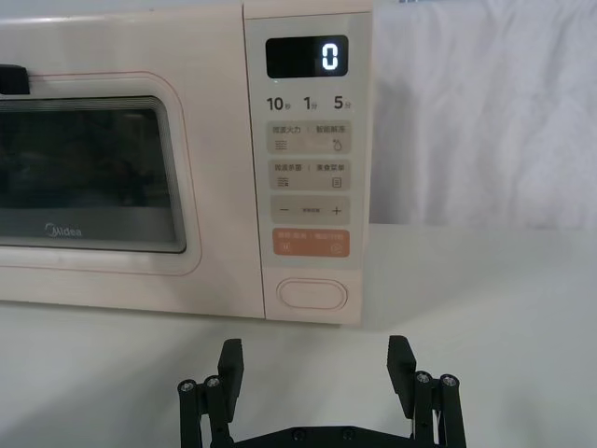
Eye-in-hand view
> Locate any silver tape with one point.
No silver tape in this image
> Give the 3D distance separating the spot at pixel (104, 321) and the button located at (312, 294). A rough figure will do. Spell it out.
Two hundred millimetres
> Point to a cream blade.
No cream blade in this image
